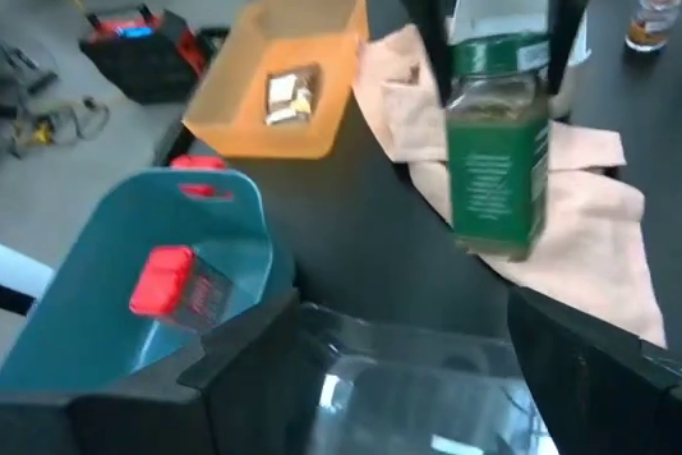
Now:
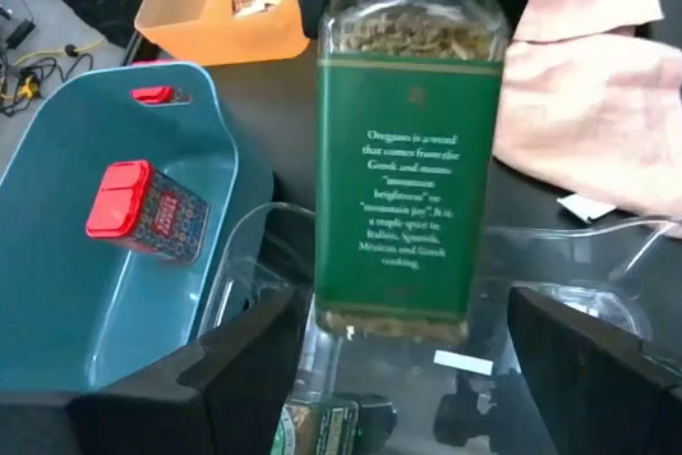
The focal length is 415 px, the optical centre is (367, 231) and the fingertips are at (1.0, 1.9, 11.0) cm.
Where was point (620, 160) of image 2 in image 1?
[593, 279]
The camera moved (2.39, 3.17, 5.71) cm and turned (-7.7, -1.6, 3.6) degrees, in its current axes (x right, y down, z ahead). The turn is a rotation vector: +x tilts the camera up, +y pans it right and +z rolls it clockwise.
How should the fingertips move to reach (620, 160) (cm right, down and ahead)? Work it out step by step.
Same point in image 1: (593, 279)
Lens distortion: small
Corrected for the turn = (593, 279) rotated by (7.7, 1.6, -3.6) degrees = (608, 209)
Shift in y = 209 - 160 = 49 px
Pixels from centre = 209 - 231 = -22 px
Depth = (focal length × move down - pixels from centre × move ahead) / shift = (415 × 3.17 - (-22) × 5.71) / 49 = (1315.55 - (-125.62)) / 49 = 1441.17 / 49 = 29.4 cm
Right of the camera ≈ 18.1 cm
Down from the camera ≈ -5.1 cm
Offset = (right, down, depth) - fingertips = (18.1, -5.1, 29.4) - (1.0, 1.9, 11.0) = (17.1, -7.0, 18.4) cm
If I closed now, would that point be between the fingertips? no
